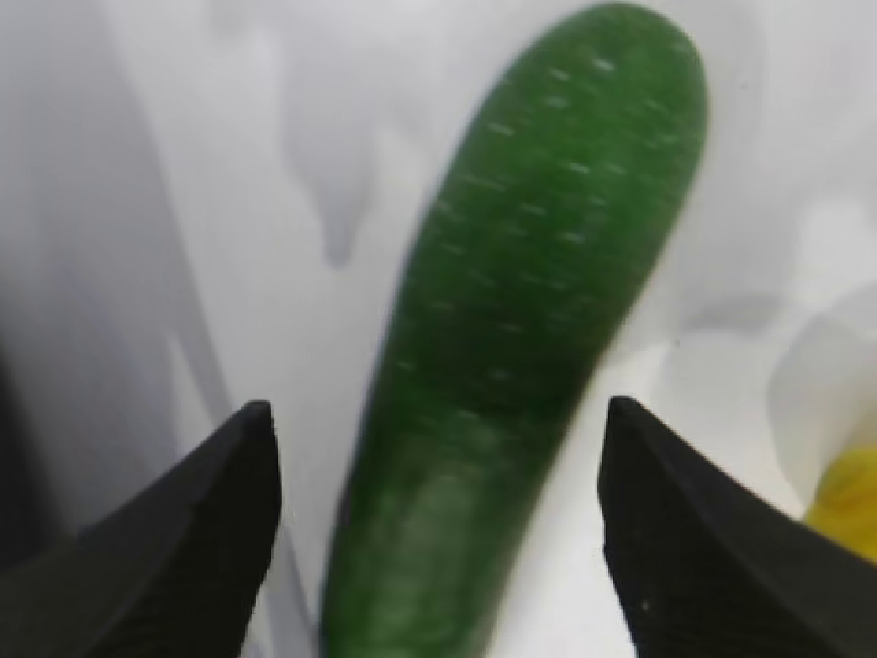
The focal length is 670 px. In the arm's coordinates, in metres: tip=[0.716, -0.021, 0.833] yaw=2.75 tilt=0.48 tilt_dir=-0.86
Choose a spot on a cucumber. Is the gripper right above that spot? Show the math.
Cucumber: at (555, 209)
Spot straight below the gripper: (444, 436)
Error right in the picture ~ 0.019 m
Error up in the picture ~ 0.041 m
Picture right, in the arm's axes = (cos(yaw), sin(yaw)) = (cos(2.75), sin(2.75)) = (-0.924, 0.382)
Picture up, in the arm's axes = (-sin(yaw), cos(yaw)) = (-0.382, -0.924)
Move = error right * picture right + error up * picture up = 0.019 * (-0.924, 0.382) + 0.041 * (-0.382, -0.924) = (-0.033, -0.031) m
Goal = tip + move = (0.716, -0.021) + (-0.033, -0.031) = (0.683, -0.052) m
Distance to move = sqrt((-0.033)**2 + (-0.031)**2) = 0.045 m
Lined up (within 0.02 m)? 0.045 >= 0.02, so no
